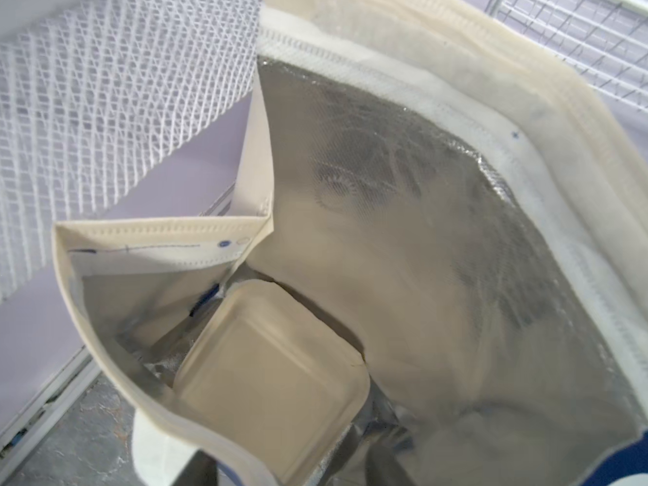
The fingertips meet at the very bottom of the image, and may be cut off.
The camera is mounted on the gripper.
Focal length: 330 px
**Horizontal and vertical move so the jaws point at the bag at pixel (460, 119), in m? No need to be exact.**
0.06 right, then 0.08 up

